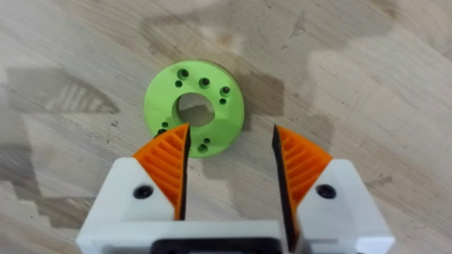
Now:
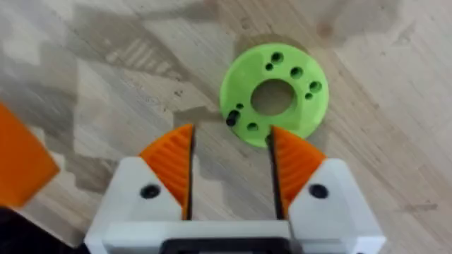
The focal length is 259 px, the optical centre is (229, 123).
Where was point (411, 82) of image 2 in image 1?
[321, 67]
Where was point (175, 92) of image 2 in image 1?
[111, 123]
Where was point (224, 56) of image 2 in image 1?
[144, 82]
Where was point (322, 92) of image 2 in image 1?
[233, 94]
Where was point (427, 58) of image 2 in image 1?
[328, 41]
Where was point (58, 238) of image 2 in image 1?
out of view
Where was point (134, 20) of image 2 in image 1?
[58, 69]
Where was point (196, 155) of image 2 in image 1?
hidden
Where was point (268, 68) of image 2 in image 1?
[178, 85]
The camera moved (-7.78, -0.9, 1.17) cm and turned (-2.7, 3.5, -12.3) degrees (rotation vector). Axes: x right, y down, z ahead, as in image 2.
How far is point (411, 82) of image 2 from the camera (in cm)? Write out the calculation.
In image 1: (321, 67)
Lens distortion: small
Without the rotation = (321, 67) rotated by (2.7, -3.5, 12.3) degrees = (315, 75)
Parallax in x = 315 - 411 = -96 px
Pixels from centre = 315 - 229 = 86 px
Depth = (focal length * move right - pixels from centre * move ahead) / parallax = (259 * (-7.78) - 86 * 1.17) / (-96) = (-2015.02 - 100.62) / (-96) = -2115.64 / (-96) = 22.0 cm
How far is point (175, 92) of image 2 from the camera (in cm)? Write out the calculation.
In image 1: (111, 123)
Lens distortion: small
Without the rotation = (111, 123) rotated by (2.7, -3.5, 12.3) degrees = (95, 83)
Parallax in x = 95 - 175 = -80 px
Pixels from centre = 95 - 229 = -134 px
Depth = (focal length * move right - pixels from centre * move ahead) / parallax = (259 * (-7.78) - (-134) * 1.17) / (-80) = (-2015.02 - (-156.78)) / (-80) = -1858.24 / (-80) = 23.2 cm
